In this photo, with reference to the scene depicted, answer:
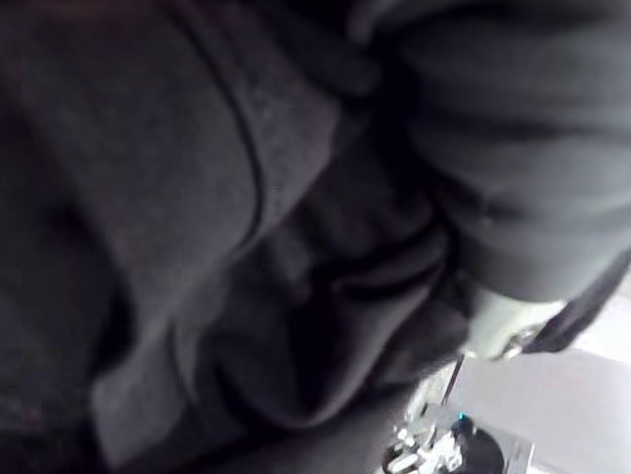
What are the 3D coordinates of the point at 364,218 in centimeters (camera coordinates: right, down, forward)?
(0.9, -0.3, 6.9)

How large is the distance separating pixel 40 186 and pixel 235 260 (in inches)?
1.08

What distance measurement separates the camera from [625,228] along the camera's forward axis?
6.1 cm

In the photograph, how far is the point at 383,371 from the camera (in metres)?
0.08

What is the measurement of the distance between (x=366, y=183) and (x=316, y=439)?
0.159 ft

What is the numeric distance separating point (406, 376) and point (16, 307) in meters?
0.07

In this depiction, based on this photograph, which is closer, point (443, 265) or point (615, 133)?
point (615, 133)

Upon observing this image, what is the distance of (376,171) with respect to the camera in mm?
69

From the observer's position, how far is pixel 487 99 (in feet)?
0.17

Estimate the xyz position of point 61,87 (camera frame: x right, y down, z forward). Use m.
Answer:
(-0.032, -0.019, 0.054)

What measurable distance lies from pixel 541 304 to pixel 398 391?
35 millimetres

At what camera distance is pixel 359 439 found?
7.2cm

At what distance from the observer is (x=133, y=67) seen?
0.182ft

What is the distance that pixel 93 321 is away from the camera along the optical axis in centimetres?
5.5

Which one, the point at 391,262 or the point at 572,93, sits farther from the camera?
the point at 391,262

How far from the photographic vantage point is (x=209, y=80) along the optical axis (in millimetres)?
56

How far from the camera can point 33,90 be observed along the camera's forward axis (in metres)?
0.05

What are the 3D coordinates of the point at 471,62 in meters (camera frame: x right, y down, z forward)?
(0.021, -0.023, 0.051)

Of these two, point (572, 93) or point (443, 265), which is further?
point (443, 265)

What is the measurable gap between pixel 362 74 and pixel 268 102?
0.051 feet

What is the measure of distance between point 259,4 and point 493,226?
1.98 inches
